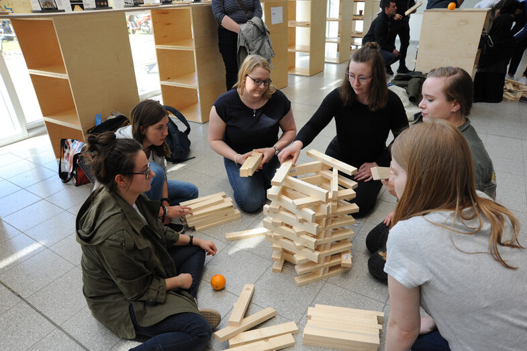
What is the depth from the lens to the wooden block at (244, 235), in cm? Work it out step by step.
Edge pixels: (225, 237), (267, 231)
Actual span across the view ≈ 32.1 cm
Span in the image = √((267 − 225)² + (237 − 231)²) = 42 px
Focal length ≈ 350 px
Depth = focal length × actual span ÷ span in the image = 350 × 32.1 ÷ 42 = 267.5 cm
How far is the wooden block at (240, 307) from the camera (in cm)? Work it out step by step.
Edge pixels: (249, 283), (233, 325)
Actual span across the view ≈ 25.6 cm
Span in the image = √((249 − 233)² + (325 − 283)²) = 45 px
Depth = focal length × actual span ÷ span in the image = 350 × 25.6 ÷ 45 = 199.1 cm
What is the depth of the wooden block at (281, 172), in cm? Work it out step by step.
Edge pixels: (291, 159), (272, 185)
Actual span across the view ≈ 20.1 cm
Span in the image = √((291 − 272)² + (185 − 159)²) = 32 px
Depth = focal length × actual span ÷ span in the image = 350 × 20.1 ÷ 32 = 219.8 cm
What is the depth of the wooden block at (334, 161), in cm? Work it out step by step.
Edge pixels: (306, 151), (355, 173)
Actual span across the view ≈ 35.2 cm
Span in the image = √((355 − 306)² + (173 − 151)²) = 54 px
Depth = focal length × actual span ÷ span in the image = 350 × 35.2 ÷ 54 = 228.1 cm
